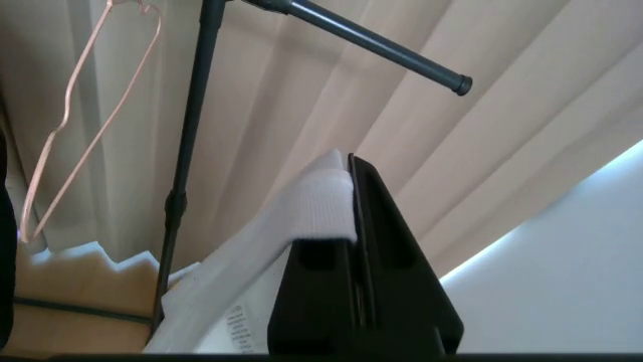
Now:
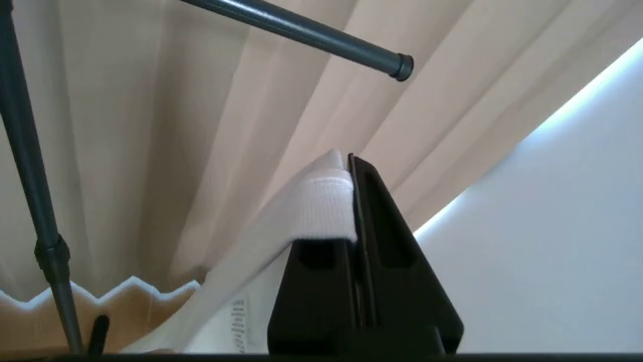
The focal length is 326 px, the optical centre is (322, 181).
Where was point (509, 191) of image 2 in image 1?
[560, 233]
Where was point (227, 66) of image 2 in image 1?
[315, 85]
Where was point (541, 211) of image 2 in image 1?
[592, 256]
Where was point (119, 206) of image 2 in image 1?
[202, 193]
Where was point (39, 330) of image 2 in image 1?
[115, 291]
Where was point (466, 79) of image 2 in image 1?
[521, 118]
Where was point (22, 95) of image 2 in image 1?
[203, 77]
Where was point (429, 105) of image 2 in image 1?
[484, 137]
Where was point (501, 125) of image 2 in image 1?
[555, 166]
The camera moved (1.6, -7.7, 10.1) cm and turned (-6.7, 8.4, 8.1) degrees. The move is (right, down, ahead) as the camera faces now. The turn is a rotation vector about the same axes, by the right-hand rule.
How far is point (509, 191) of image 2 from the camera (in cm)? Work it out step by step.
Same point in image 1: (560, 233)
Lens distortion: small
With the camera's turn undone = (560, 233) rotated by (6.7, -8.4, -8.1) degrees = (494, 164)
Shift in y = 164 - 191 = -27 px
Pixels from centre = 164 - 181 = -17 px
Depth = (focal length * move down - pixels from centre * move ahead) / shift = (326 * (-7.7) - (-17) * 10.1) / (-27) = (-2510.2 - (-171.7)) / (-27) = -2338.5 / (-27) = 86.6 cm
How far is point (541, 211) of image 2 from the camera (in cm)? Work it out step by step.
Same point in image 1: (592, 256)
Lens distortion: small
With the camera's turn undone = (592, 256) rotated by (6.7, -8.4, -8.1) degrees = (521, 180)
Shift in y = 180 - 211 = -31 px
Pixels from centre = 180 - 181 = -1 px
Depth = (focal length * move down - pixels from centre * move ahead) / shift = (326 * (-7.7) - (-1) * 10.1) / (-31) = (-2510.2 - (-10.1)) / (-31) = -2500.1 / (-31) = 80.6 cm
